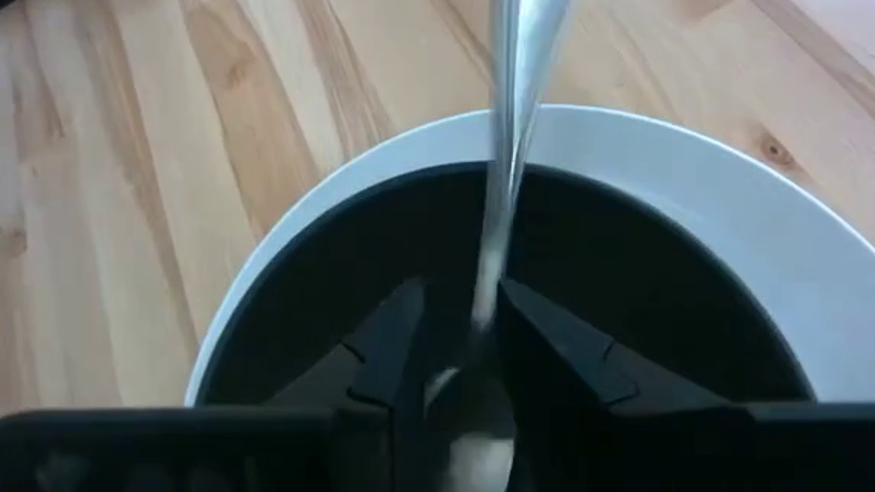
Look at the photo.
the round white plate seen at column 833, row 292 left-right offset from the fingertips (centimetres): 11.6 to the right
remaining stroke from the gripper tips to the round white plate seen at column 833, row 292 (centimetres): 3.9
